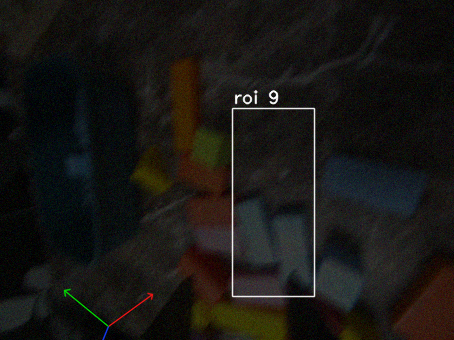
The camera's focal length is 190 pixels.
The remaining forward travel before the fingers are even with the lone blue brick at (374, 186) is 2.3 in.
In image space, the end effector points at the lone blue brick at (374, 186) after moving up.
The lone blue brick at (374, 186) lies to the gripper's right.
